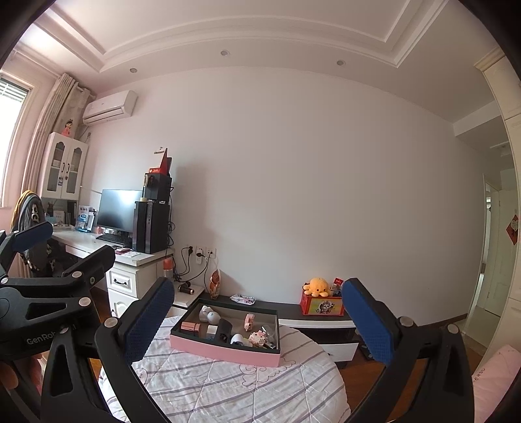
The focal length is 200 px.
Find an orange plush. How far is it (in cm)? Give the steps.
Pixel: (317, 287)
Edges: (302, 287), (329, 287)
Span in pixels = 329 - 302 = 27 px
Actual span ~ 19.7 cm
Depth = focal length * actual span / span in pixels = 200 * 19.7 / 27 = 145.9 cm
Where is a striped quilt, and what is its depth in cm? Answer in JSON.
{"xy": [192, 388], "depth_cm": 29.4}
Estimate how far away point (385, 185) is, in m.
1.522
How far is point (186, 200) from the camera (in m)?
1.612
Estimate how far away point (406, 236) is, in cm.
150.5
